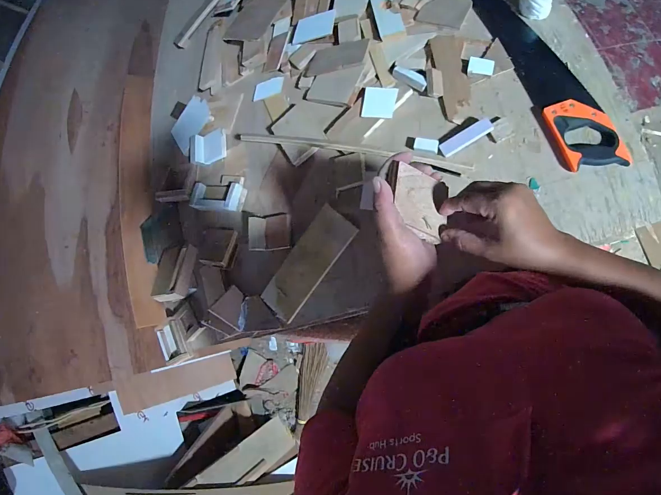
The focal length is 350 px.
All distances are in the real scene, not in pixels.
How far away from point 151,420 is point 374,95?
4.434 ft

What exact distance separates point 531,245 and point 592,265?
74mm

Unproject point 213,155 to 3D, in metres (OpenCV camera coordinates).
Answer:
(-0.286, -0.216, 0.776)

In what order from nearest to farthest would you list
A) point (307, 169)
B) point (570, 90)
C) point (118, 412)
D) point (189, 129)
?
1. point (570, 90)
2. point (307, 169)
3. point (189, 129)
4. point (118, 412)

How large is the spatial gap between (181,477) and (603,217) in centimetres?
160.1

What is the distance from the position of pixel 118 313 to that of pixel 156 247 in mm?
464

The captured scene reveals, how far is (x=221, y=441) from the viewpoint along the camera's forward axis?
136.6cm

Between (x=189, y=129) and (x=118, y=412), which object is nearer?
(x=189, y=129)

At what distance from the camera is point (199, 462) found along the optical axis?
3.930 ft

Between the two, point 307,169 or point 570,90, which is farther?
point 307,169

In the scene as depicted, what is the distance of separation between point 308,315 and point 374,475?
463mm

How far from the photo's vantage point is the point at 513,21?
19.96 inches

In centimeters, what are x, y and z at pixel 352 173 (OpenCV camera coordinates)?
(3.8, -13.6, 62.7)

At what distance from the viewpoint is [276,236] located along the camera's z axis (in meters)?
0.681

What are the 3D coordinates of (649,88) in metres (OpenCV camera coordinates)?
(1.140, -0.646, 0.777)

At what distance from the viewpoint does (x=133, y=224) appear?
1.274 meters

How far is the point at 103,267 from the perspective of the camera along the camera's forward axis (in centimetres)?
113.8

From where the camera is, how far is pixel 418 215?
346 mm

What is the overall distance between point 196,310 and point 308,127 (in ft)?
1.603

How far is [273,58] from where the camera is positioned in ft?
2.402

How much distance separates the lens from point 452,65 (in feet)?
1.807

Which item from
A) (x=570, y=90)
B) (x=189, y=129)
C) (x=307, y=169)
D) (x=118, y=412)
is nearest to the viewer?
(x=570, y=90)
